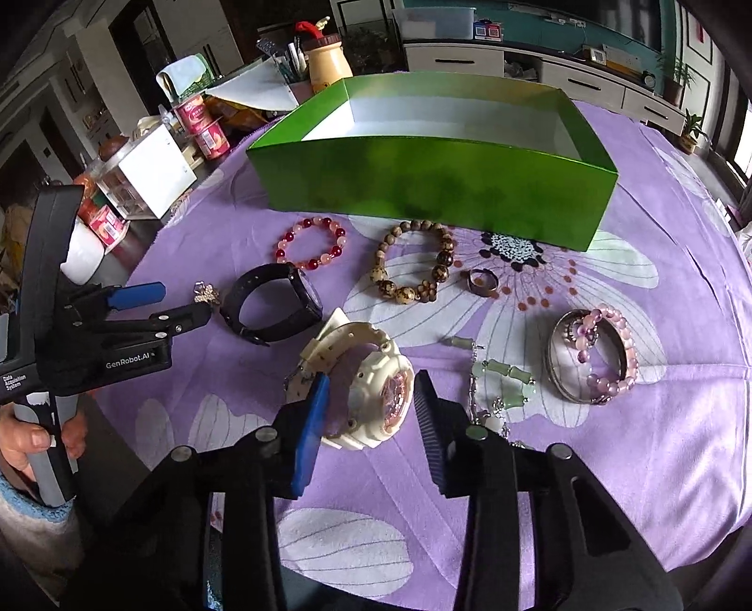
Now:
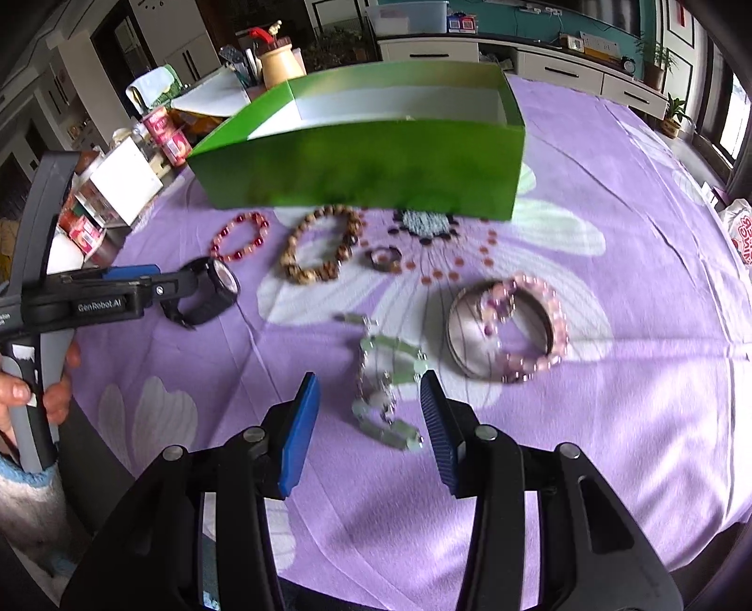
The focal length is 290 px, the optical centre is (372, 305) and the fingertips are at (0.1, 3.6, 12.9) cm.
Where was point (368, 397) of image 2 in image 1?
[484, 422]
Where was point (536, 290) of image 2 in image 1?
[614, 320]
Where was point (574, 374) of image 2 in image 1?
[640, 395]
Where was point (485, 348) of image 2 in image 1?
[576, 372]
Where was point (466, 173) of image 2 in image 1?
[548, 202]
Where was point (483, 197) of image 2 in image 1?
[565, 227]
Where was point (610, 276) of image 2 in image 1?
[662, 307]
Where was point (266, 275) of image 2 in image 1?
[352, 290]
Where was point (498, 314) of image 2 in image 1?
[588, 342]
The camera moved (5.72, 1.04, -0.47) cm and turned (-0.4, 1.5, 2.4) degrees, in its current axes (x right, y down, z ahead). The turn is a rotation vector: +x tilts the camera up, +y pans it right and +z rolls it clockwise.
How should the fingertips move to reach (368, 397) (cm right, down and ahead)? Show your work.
In image 1: (484, 422)
Lens distortion: too large to triangulate
Estimated depth ≈ 14.0 cm
Right of the camera ≈ -0.2 cm
Down from the camera ≈ 4.6 cm
Offset = (right, down, depth) − fingertips = (-0.2, 4.6, 14.0) − (0.1, 3.6, 12.9) = (-0.3, 1.0, 1.1) cm
Would closing now pinch that exact spot? maybe
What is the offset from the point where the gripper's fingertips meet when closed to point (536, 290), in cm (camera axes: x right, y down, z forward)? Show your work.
In image 1: (614, 320)
Lens distortion: too large to triangulate
Estimated depth ≈ 14.5 cm
Right of the camera ≈ 9.3 cm
Down from the camera ≈ -0.9 cm
Offset = (right, down, depth) − fingertips = (9.3, -0.9, 14.5) − (0.1, 3.6, 12.9) = (9.2, -4.5, 1.6) cm
Would closing now pinch that exact spot? no
